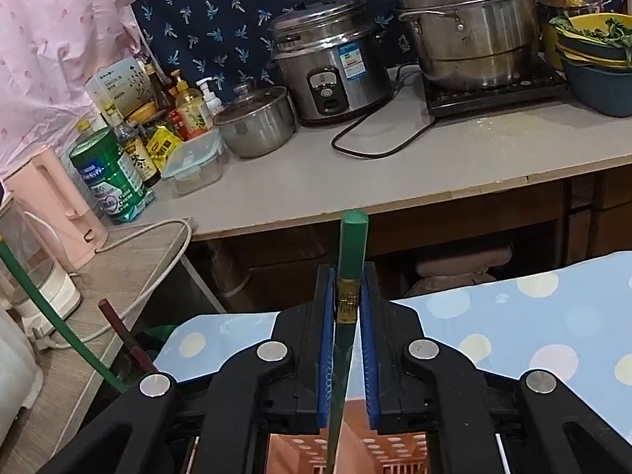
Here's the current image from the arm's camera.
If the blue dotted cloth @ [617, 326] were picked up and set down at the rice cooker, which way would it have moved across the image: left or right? Left.
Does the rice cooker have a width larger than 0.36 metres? No.
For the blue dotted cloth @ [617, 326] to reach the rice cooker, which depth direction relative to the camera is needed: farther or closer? Farther.
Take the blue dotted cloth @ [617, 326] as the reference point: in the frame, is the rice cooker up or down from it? Up.
